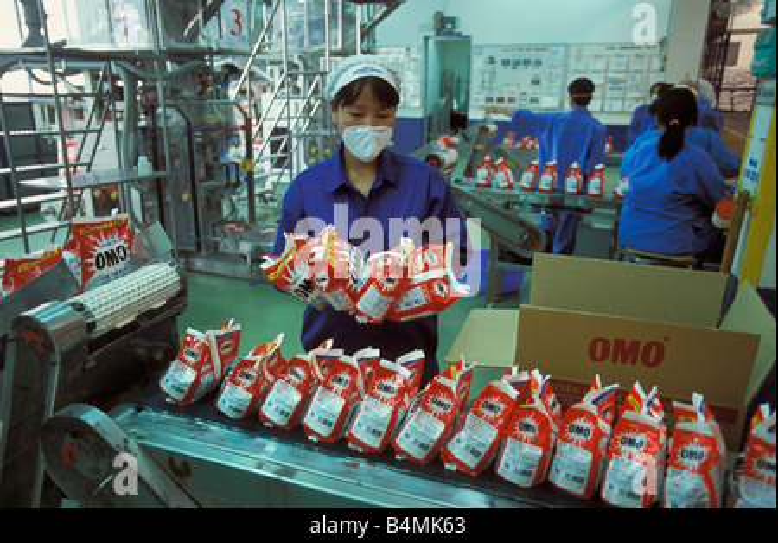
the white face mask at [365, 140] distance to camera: 1.91 meters.
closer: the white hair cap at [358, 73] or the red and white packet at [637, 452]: The red and white packet.
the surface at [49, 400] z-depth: 1.35 meters.
